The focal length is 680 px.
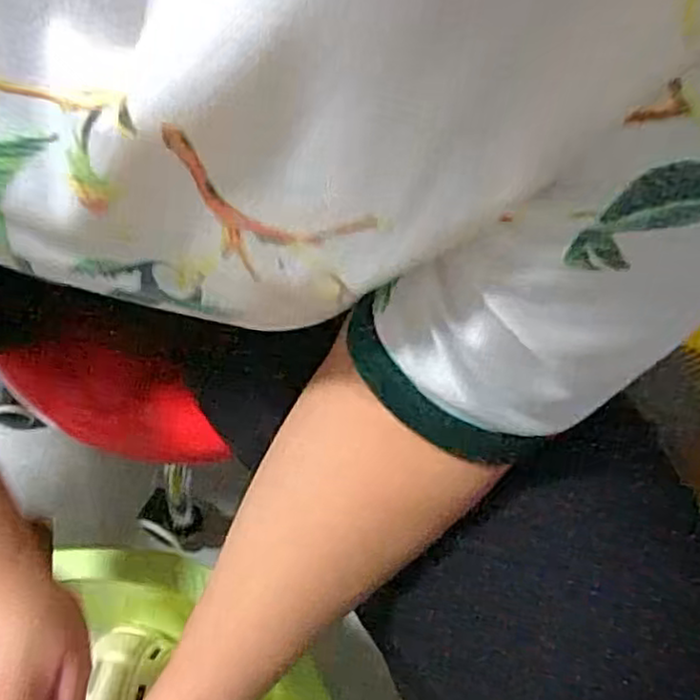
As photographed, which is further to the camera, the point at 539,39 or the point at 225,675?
the point at 225,675

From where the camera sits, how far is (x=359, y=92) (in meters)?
0.15

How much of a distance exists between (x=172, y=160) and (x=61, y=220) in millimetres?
52

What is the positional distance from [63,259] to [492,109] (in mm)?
146

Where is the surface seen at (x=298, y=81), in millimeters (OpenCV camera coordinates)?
(-13, -53, 155)

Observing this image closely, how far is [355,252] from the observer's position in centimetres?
19.2

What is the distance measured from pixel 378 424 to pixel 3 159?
0.553 ft

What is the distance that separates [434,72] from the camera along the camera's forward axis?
0.492 feet

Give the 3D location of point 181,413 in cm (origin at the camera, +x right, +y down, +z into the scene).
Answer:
(-10.8, 4.3, 42.4)

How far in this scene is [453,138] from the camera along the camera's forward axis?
0.16 m

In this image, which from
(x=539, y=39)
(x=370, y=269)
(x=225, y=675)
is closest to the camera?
(x=539, y=39)

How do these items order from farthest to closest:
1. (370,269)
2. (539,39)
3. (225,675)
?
(225,675) > (370,269) > (539,39)

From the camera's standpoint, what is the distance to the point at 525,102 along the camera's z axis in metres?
0.15

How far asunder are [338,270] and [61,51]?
0.290 feet

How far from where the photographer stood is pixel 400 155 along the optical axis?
0.16 metres

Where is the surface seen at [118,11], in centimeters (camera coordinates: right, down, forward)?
(-5.3, -7.3, 16.4)

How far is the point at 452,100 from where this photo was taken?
15.3 cm

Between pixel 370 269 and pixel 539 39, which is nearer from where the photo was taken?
pixel 539 39

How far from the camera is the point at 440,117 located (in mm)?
156

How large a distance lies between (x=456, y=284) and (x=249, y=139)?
0.07 meters

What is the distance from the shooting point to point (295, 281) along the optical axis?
0.21m

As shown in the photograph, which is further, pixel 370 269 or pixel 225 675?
pixel 225 675

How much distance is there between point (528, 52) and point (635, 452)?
0.831 feet
